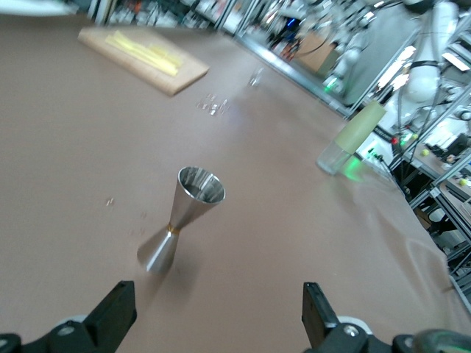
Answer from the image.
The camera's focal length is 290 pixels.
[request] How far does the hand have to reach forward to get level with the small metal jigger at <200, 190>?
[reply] 12.3 centimeters from the fingertips.
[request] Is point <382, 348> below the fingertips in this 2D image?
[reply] Yes.
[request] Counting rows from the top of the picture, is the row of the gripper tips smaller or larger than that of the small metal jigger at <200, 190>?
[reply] The row number is larger for the gripper tips.
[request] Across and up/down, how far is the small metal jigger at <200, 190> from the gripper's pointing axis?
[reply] The gripper should go 2.7 centimeters to the left and 4.1 centimeters up.
